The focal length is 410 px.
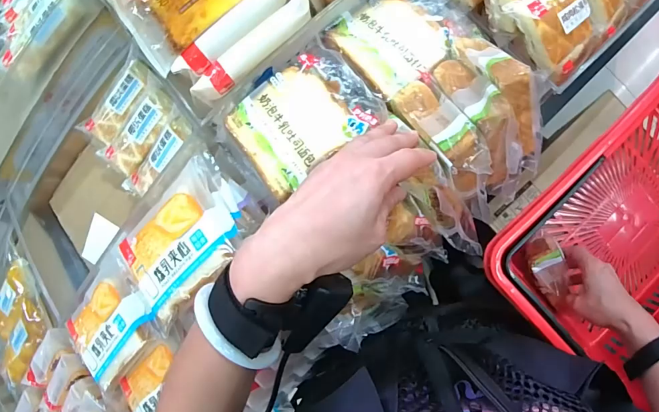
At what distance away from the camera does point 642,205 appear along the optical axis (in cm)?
51.1

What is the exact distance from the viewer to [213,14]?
0.342 metres

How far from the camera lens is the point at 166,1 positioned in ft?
1.003

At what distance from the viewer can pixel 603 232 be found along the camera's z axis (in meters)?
0.528

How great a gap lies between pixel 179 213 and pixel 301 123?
0.137 m

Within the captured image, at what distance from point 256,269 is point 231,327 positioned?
0.039 metres

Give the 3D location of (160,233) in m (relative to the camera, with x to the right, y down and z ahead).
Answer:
(-0.157, 0.025, 0.358)

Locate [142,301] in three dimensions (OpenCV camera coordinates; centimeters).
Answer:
(-18.8, 9.1, 36.9)

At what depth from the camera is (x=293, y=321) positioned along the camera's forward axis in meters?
0.283

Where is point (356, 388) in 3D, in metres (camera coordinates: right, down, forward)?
(0.012, 0.110, 0.234)

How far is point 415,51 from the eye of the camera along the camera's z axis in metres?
0.379

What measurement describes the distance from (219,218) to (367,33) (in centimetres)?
22.4

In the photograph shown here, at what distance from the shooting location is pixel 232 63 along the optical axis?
346mm

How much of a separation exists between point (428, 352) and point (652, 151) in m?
0.530

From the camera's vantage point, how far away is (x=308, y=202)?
0.254 m

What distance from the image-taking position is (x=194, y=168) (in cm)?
37.4
